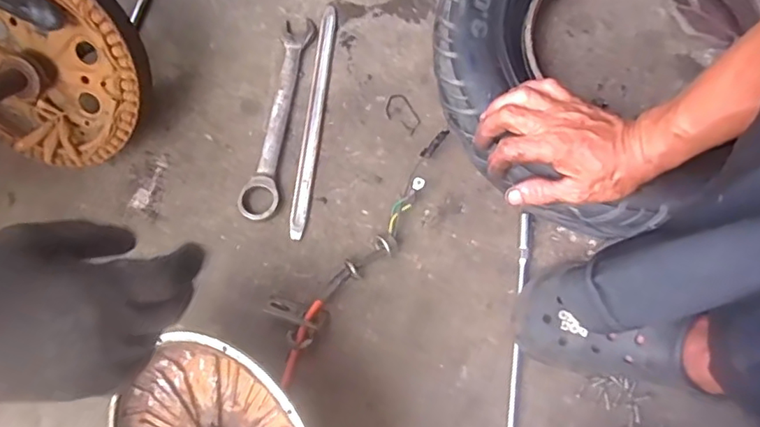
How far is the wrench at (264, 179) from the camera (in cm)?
62.6
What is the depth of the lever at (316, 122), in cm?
63.1
